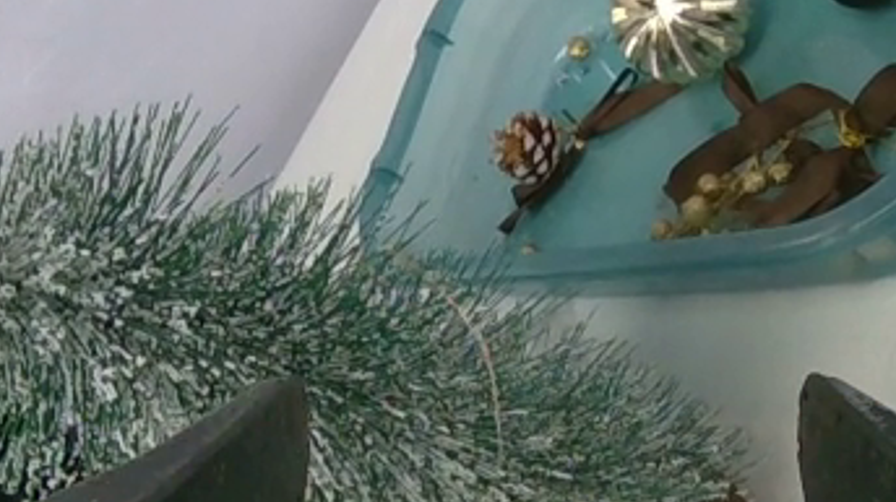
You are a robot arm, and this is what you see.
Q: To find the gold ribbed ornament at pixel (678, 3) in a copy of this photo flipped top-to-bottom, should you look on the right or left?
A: right
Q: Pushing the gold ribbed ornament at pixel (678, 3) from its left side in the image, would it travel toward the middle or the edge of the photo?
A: the edge
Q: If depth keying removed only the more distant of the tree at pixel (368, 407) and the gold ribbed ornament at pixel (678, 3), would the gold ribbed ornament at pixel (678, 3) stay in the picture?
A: no
